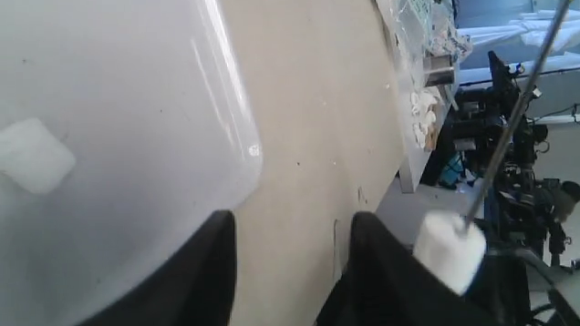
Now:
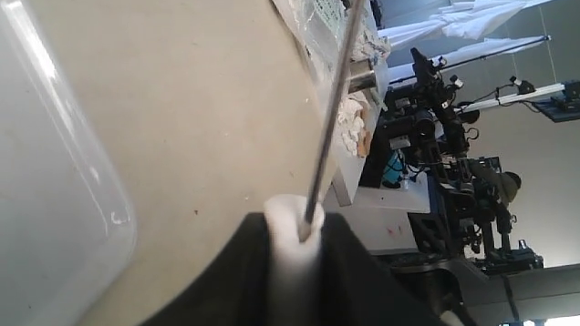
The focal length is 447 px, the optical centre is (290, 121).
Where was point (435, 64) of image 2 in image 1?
[512, 70]
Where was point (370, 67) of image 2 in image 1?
[450, 64]
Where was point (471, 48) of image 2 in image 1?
[550, 60]
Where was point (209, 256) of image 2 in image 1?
[304, 203]
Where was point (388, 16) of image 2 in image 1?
[465, 16]
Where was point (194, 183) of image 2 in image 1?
[299, 139]
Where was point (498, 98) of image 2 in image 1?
[574, 115]
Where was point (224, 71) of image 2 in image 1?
[328, 47]
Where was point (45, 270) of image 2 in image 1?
[205, 179]
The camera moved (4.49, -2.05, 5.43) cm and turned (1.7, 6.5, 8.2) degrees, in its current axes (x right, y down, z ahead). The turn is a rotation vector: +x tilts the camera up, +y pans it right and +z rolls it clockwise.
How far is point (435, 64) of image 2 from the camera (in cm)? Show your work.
In image 1: (512, 70)
Lens distortion: small
With the camera's turn undone = (512, 70) rotated by (-1.7, -6.5, -8.2) degrees = (443, 59)
Parallax in x = 443 − 435 = 8 px, too small to triangulate
Depth ≈ 188.1 cm
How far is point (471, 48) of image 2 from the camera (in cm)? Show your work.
In image 1: (550, 60)
Lens distortion: small
With the camera's turn undone = (550, 60) rotated by (-1.7, -6.5, -8.2) degrees = (476, 46)
Parallax in x = 476 − 471 = 5 px, too small to triangulate
Depth ≈ 362.9 cm
